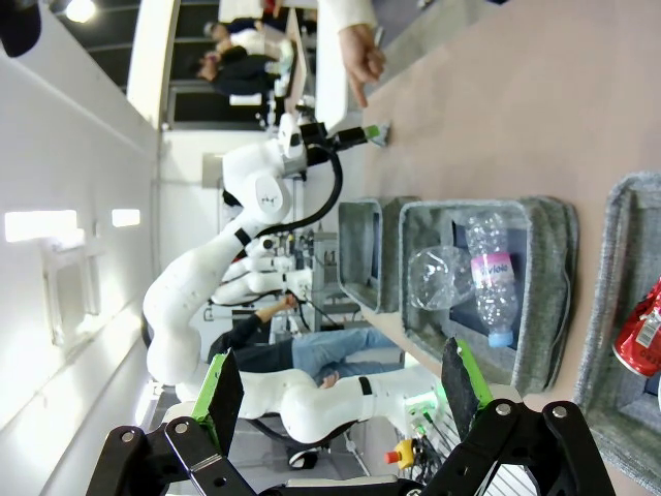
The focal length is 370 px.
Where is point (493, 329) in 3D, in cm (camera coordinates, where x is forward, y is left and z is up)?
(43.8, -20.9, -9.1)

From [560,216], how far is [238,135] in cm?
592.4

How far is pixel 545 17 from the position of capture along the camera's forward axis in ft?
1.10

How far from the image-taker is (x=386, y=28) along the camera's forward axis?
2.85 m

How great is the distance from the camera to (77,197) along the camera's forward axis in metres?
2.75

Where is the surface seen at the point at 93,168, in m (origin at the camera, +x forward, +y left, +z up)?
(3.067, 2.241, 0.841)

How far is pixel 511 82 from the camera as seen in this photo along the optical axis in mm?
423

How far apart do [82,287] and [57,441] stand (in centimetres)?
136.4

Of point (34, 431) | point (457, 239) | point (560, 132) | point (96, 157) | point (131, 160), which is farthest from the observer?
point (131, 160)

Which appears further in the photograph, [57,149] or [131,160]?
[131,160]

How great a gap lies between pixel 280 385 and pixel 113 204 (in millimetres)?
3658

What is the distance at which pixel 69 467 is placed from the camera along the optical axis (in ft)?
6.36

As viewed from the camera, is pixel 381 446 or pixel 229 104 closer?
pixel 381 446

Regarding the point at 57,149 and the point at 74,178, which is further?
the point at 74,178

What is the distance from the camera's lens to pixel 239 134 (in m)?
5.71

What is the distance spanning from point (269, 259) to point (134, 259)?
2828mm

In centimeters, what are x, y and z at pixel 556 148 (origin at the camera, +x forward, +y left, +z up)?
(36.4, -26.2, 12.4)

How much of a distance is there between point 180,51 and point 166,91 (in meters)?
0.83

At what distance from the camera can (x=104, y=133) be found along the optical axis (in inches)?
129.31

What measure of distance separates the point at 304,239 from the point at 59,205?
195.4 cm

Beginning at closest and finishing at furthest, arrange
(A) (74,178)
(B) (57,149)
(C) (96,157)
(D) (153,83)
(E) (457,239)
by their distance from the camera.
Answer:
(E) (457,239) < (B) (57,149) < (A) (74,178) < (C) (96,157) < (D) (153,83)

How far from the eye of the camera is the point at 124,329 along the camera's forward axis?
365.8cm

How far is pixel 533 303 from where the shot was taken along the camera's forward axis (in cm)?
33.4
